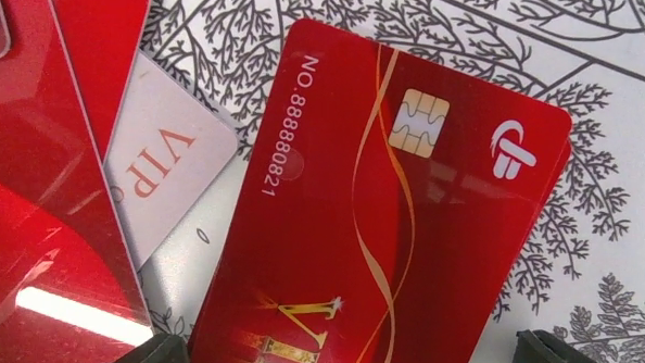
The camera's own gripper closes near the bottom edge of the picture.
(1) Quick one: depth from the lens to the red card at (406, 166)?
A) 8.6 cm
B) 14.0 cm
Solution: A) 8.6 cm
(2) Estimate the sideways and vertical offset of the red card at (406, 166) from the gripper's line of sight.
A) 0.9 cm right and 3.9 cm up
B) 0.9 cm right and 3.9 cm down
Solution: A) 0.9 cm right and 3.9 cm up
